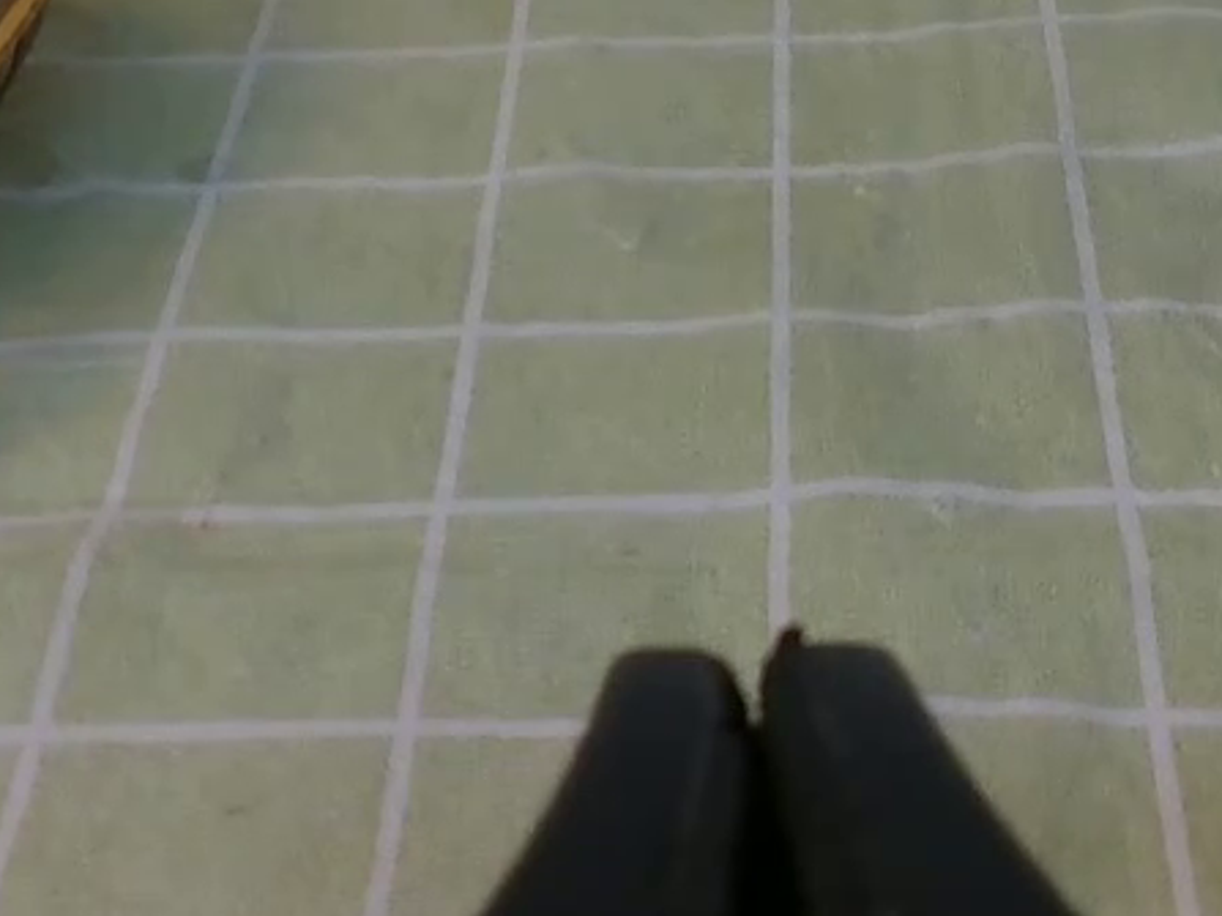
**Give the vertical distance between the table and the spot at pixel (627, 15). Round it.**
Its height is 0 centimetres.

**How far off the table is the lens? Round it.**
It's 25 centimetres up.

